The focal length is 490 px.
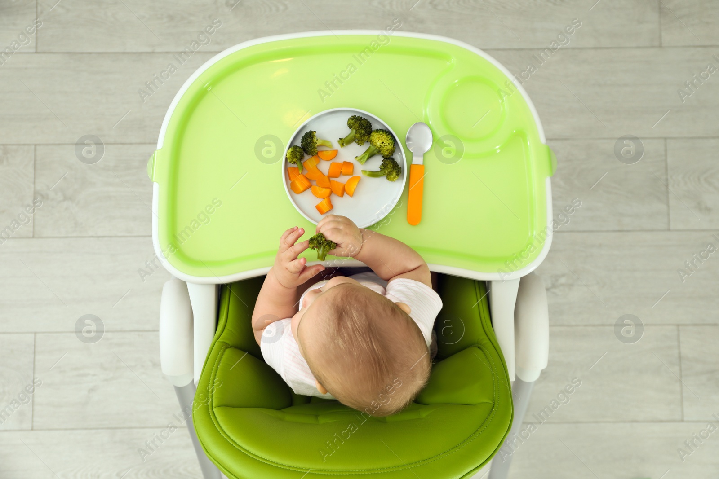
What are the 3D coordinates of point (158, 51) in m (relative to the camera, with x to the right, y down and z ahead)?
(-0.56, -0.52, 1.35)

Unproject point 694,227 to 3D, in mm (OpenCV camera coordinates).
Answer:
(948, -33, 1376)

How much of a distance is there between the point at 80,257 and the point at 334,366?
39.7 inches

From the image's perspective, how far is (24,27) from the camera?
4.47ft

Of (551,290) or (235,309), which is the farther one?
(551,290)

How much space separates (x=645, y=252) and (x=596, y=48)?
1.96 feet

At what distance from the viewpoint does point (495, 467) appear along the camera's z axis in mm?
1063

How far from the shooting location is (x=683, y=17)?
140cm

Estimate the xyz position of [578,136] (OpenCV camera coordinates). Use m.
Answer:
(0.62, -0.29, 1.38)

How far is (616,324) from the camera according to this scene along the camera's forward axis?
4.49ft

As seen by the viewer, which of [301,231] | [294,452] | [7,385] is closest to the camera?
[294,452]

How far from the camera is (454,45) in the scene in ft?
2.62

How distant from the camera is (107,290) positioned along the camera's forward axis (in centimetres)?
133

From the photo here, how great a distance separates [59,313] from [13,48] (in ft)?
2.47

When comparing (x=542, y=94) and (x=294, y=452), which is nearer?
(x=294, y=452)

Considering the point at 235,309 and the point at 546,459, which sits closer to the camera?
the point at 235,309

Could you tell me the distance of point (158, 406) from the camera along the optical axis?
4.40 ft

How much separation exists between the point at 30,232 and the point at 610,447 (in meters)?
1.73

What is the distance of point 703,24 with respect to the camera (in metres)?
1.40

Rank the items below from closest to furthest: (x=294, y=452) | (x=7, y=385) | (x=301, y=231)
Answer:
1. (x=294, y=452)
2. (x=301, y=231)
3. (x=7, y=385)

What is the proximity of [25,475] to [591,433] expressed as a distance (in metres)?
1.58

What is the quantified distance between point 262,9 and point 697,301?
148 cm

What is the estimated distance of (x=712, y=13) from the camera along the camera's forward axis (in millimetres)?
1403
